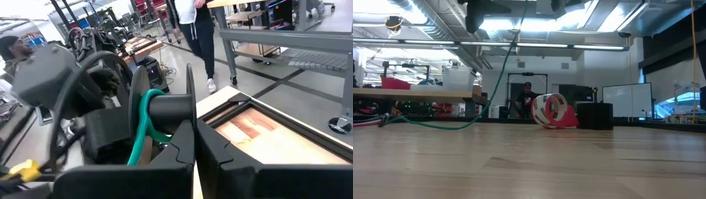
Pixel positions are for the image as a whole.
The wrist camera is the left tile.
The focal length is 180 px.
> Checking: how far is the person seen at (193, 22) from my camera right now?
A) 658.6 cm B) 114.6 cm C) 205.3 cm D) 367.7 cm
C
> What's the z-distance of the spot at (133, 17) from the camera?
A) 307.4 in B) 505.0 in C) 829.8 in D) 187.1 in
D
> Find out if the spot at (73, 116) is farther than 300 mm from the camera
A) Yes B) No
B
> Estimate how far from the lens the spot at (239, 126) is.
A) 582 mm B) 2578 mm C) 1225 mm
A
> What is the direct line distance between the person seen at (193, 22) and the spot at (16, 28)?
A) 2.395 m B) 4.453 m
B
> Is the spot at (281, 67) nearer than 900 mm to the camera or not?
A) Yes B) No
B
